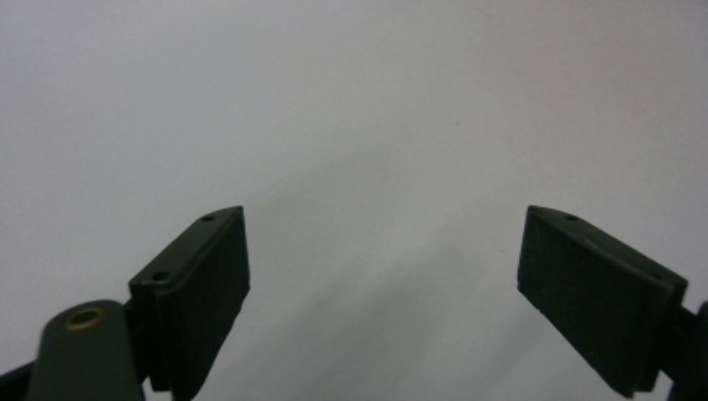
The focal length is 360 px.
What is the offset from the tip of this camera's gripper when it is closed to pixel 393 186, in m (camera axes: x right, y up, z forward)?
(0.008, 0.014, 0.050)

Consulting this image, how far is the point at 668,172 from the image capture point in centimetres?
16.5

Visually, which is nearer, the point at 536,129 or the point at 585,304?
the point at 585,304

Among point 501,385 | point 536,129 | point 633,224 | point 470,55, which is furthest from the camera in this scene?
point 470,55

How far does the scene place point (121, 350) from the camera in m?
0.053

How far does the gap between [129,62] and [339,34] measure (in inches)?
5.00

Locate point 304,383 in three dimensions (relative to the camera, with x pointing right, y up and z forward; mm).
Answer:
(-17, -62, 122)

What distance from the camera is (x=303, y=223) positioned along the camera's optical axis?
0.507 feet

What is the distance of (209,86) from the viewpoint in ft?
0.660

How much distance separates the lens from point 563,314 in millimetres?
84

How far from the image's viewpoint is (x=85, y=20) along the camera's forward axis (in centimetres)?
23.7

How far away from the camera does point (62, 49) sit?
0.222 m

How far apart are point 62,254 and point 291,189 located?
3.86 inches

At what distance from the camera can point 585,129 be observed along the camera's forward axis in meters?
0.179

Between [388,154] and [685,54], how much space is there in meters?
0.188

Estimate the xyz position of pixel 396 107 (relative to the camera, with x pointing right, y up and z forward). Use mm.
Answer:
(22, 49, 189)

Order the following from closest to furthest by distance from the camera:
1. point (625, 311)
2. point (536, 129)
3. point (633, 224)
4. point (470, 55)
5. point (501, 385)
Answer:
1. point (625, 311)
2. point (501, 385)
3. point (633, 224)
4. point (536, 129)
5. point (470, 55)

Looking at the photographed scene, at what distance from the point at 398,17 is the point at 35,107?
21.5 centimetres

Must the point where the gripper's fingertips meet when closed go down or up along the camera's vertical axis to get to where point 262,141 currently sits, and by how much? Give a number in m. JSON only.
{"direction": "up", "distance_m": 0.037}

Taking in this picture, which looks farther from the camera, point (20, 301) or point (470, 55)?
point (470, 55)

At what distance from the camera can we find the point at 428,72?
0.667 ft

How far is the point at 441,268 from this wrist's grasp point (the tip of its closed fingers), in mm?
43

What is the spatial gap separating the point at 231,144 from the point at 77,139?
80 mm

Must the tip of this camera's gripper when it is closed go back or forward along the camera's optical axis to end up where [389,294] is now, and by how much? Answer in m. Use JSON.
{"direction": "forward", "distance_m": 0.024}

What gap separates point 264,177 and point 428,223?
0.077m

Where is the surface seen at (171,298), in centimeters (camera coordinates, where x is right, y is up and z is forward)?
(-3.2, -1.7, 6.3)

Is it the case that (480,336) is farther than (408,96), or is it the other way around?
(408,96)
